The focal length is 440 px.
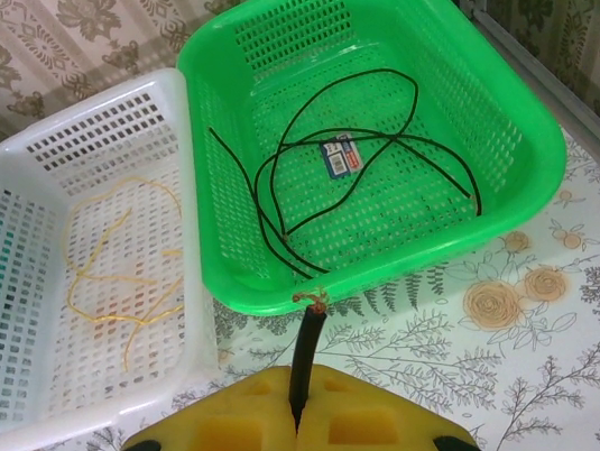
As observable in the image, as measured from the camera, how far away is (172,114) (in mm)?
487

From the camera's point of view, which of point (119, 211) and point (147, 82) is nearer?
point (147, 82)

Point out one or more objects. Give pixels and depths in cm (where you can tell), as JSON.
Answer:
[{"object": "green basket", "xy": [409, 251], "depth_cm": 27.3}, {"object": "black cable", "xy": [307, 339]}]

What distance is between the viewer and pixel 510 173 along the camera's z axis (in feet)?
1.08

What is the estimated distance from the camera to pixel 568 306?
318 mm

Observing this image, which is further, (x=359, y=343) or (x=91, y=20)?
(x=91, y=20)

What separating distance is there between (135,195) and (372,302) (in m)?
0.32

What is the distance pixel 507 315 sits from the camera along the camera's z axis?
1.076 ft

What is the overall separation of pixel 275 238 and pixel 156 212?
160 millimetres

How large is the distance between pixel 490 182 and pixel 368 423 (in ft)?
1.11

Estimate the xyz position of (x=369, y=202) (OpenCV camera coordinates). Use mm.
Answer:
(65, -22, 414)

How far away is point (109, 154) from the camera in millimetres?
517

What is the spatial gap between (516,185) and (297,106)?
28.0cm

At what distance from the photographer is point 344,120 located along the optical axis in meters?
0.48

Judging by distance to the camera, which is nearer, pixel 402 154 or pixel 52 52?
pixel 402 154

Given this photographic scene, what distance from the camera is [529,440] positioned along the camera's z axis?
285 mm

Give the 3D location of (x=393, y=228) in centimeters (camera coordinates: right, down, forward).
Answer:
(8.3, 0.2, 39.3)

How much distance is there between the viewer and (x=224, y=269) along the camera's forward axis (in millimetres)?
315
